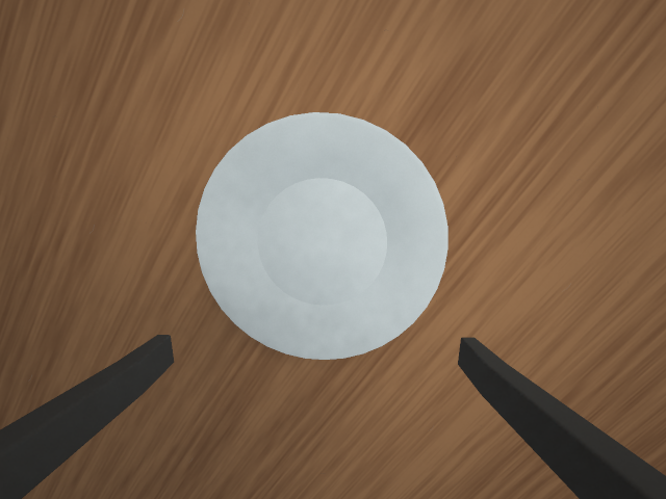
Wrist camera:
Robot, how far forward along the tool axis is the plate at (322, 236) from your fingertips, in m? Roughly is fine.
0.09 m

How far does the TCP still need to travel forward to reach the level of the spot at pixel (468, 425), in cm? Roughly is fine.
9 cm

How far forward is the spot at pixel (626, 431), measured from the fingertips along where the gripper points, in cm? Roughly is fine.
9 cm

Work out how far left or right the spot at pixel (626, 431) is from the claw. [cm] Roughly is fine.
26 cm to the right

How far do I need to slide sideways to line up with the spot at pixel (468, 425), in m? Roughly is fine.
0.12 m to the right

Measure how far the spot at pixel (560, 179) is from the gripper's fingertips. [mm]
194 mm

